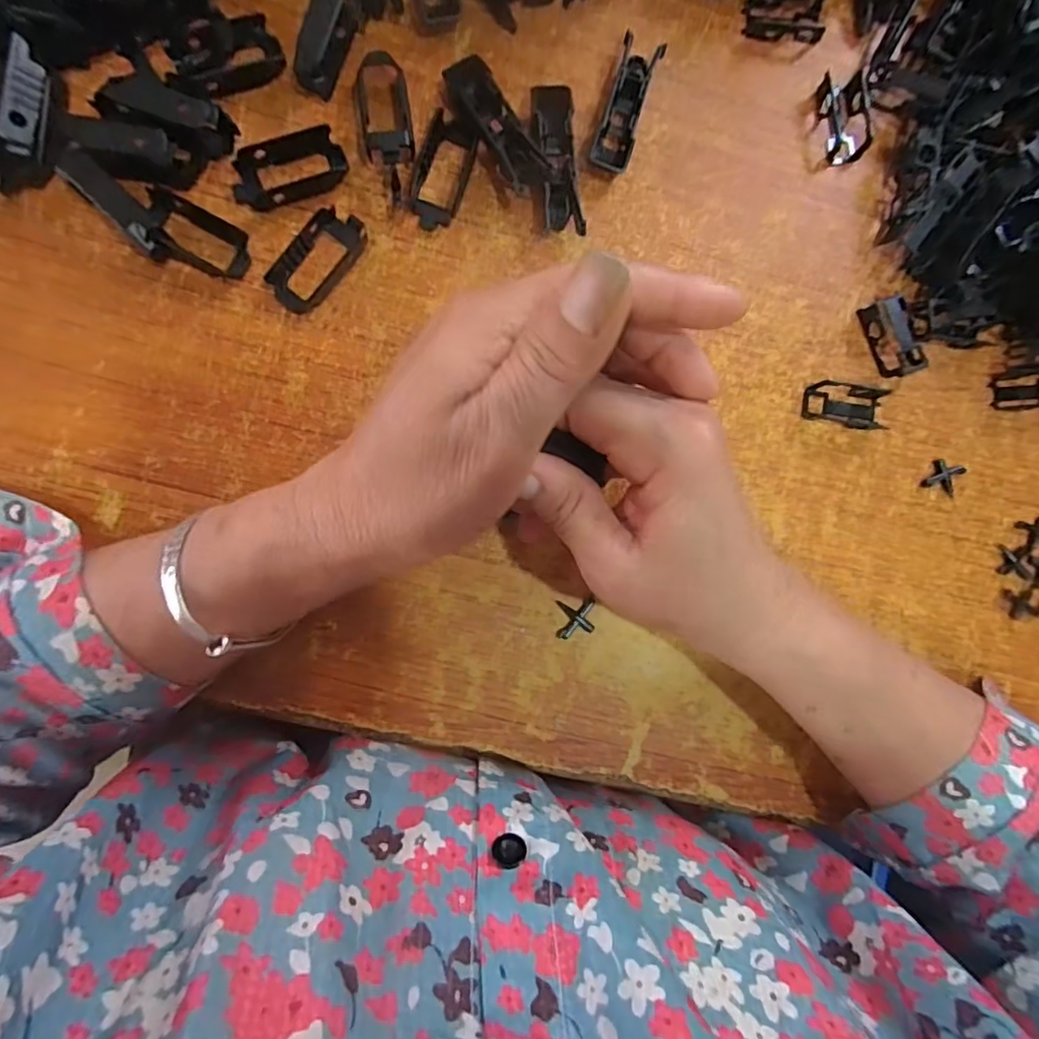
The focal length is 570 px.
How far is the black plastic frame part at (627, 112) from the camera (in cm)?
27.7
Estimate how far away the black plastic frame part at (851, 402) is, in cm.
28.8
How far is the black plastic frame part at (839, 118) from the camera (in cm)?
29.2
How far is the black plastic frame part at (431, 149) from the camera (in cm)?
26.7
